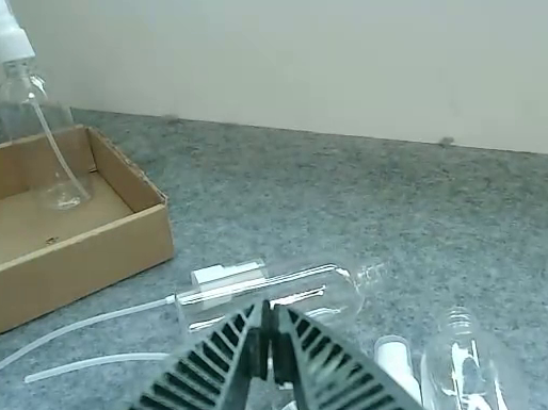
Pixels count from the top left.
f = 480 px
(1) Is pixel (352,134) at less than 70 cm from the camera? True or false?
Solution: true
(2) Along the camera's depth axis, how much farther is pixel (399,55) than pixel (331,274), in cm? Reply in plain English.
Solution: My estimate is 10.6 cm.
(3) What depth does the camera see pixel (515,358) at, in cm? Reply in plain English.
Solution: Looks like 23.7 cm.
